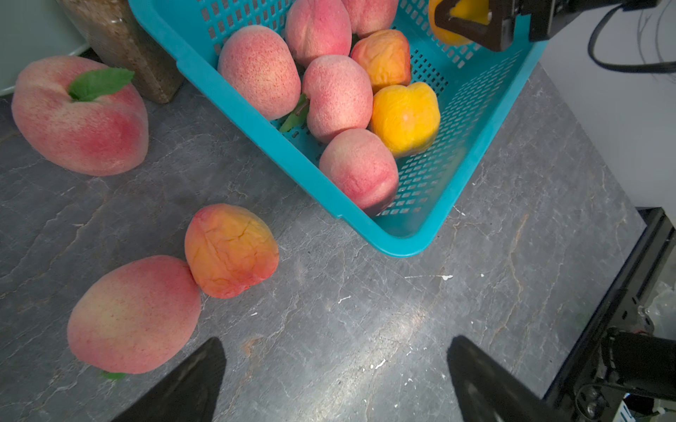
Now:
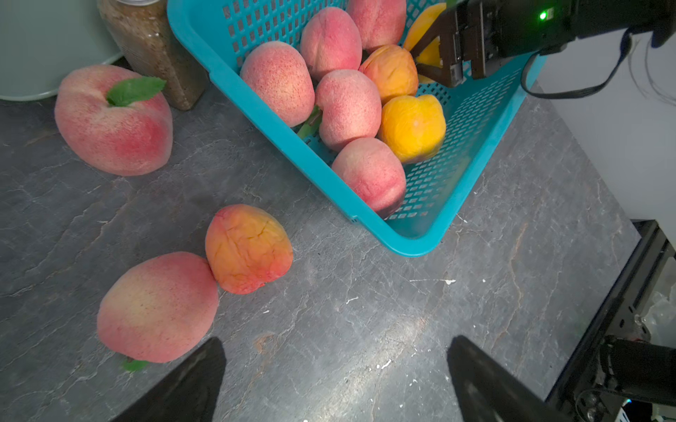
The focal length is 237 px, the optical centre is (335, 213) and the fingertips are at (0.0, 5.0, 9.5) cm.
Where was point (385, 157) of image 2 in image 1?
[375, 150]
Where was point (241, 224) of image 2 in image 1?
[220, 226]
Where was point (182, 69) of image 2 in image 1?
[154, 59]
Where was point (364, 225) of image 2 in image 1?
[351, 225]
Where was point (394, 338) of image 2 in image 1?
[389, 337]
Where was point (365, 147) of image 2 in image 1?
[353, 139]
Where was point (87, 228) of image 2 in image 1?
[61, 232]
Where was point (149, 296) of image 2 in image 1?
[121, 306]
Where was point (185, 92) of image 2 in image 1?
[161, 84]
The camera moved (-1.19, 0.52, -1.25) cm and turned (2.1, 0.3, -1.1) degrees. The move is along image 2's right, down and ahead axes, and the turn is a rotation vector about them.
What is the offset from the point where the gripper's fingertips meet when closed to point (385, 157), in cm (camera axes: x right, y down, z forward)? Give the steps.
Same point in image 1: (375, 150)
Lens distortion: small
Corrected for the turn = (375, 150) rotated by (-2.1, -0.3, 1.1) degrees = (374, 160)
Disparity in x = 374 - 385 = -11 px
Pixels from centre = 374 - 335 = 39 px
Depth = (focal length × move right - pixels from centre × move ahead) / disparity = (237 × (-1.19) - 39 × (-1.25)) / (-11) = (-282.03 - (-48.75)) / (-11) = -233.28 / (-11) = 21.2 cm
Right of the camera ≈ 4.5 cm
Down from the camera ≈ -4.7 cm
Offset = (right, down, depth) - fingertips = (4.5, -4.7, 21.2) - (0.0, 5.0, 9.5) = (4.5, -9.7, 11.7) cm
If I closed now, would that point be between the fingertips? no
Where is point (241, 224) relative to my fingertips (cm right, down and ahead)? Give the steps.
Same point in image 1: (220, 226)
Lens distortion: small
Corrected for the turn = (220, 226) rotated by (-2.1, -0.3, 1.1) degrees = (218, 233)
Disparity in x = 218 - 241 = -23 px
Pixels from centre = 218 - 335 = -117 px
Depth = (focal length × move right - pixels from centre × move ahead) / disparity = (237 × (-1.19) - (-117) × (-1.25)) / (-23) = (-282.03 - 146.25) / (-23) = -428.28 / (-23) = 18.6 cm
Right of the camera = (x - centre x) × depth / focal length = (241 - 335) × 18.6 / 237 = -7.4 cm
Down from the camera = (y - centre y) × depth / focal length = (224 - 213) × 18.6 / 237 = 0.9 cm
Offset = (right, down, depth) - fingertips = (-7.4, 0.9, 18.6) - (0.0, 5.0, 9.5) = (-7.4, -4.1, 9.1) cm
If I closed now, would that point be between the fingertips? no
